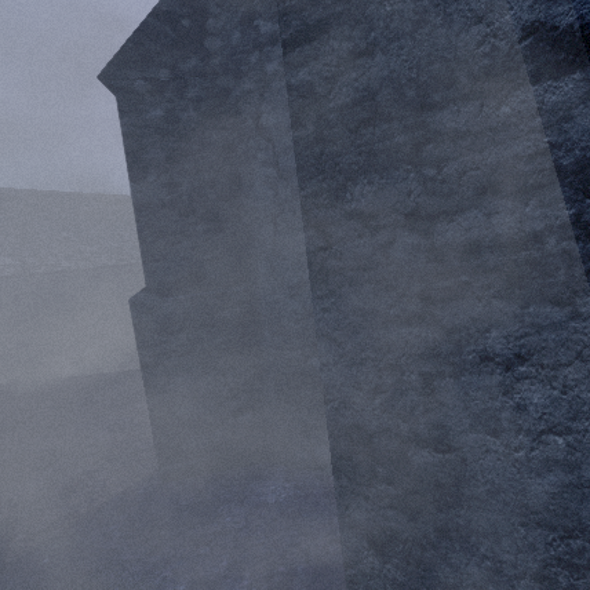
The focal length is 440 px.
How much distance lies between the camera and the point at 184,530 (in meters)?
4.54

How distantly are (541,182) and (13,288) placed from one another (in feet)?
101

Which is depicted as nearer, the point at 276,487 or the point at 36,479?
the point at 276,487

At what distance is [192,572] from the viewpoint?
3902 mm

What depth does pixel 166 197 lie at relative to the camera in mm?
5266

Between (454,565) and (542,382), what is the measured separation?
899 mm

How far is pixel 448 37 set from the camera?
1.53m

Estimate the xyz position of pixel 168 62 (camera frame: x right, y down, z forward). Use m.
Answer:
(-1.42, -2.66, 5.14)

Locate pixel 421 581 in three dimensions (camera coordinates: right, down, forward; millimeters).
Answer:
(559, 1254, 1914)

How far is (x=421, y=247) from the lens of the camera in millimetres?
1696

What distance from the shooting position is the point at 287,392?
535cm

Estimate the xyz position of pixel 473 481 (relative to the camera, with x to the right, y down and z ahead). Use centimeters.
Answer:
(72, 75, 172)

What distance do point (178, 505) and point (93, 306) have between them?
28.9 metres

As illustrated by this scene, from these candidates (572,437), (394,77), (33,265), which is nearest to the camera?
(572,437)

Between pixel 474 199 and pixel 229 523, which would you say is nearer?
pixel 474 199

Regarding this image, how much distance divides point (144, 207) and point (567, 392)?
483 centimetres

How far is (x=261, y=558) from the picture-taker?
394 cm

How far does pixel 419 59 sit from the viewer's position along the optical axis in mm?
1595

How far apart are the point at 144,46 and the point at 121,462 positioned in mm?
5302

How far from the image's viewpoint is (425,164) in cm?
164

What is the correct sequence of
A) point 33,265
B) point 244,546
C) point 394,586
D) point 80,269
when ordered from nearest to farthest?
point 394,586
point 244,546
point 33,265
point 80,269

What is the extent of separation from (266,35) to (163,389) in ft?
13.8

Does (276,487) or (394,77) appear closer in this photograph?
(394,77)
